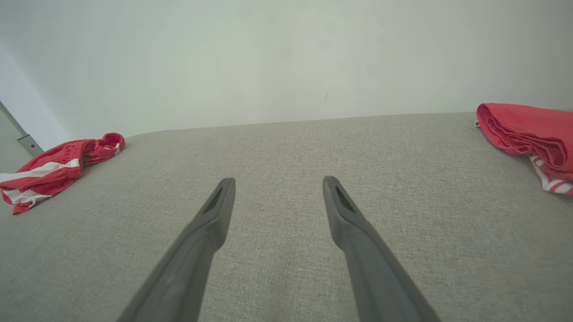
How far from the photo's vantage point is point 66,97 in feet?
2.662

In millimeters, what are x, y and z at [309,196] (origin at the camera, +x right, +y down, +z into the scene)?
(24, 20, 231)

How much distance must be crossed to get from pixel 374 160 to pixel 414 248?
12.0cm

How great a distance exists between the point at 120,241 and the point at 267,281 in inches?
7.13

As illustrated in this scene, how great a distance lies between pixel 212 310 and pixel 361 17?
54.8 centimetres

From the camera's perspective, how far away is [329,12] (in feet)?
1.473

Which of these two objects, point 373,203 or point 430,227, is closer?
point 430,227

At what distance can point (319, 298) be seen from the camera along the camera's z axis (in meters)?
0.154

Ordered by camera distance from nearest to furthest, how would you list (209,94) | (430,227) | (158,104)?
1. (430,227)
2. (209,94)
3. (158,104)

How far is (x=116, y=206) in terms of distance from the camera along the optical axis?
29.0 centimetres

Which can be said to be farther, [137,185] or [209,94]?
[209,94]

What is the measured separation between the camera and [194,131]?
0.490 m

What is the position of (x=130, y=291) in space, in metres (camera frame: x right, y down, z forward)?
(-0.138, 0.102, 0.189)

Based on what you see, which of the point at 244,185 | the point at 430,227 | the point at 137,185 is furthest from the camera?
the point at 137,185

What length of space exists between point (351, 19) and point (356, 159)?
1.163 ft

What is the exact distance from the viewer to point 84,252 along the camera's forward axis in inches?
9.37

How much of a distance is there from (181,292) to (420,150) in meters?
0.288

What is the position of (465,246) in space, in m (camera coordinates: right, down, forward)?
(0.134, 0.052, 0.161)

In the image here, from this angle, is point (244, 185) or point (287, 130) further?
point (287, 130)

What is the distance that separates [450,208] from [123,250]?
0.321 meters

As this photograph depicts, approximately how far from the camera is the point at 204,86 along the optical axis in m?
0.624

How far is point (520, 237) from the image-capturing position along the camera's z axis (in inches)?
6.18

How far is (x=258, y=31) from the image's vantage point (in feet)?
1.663
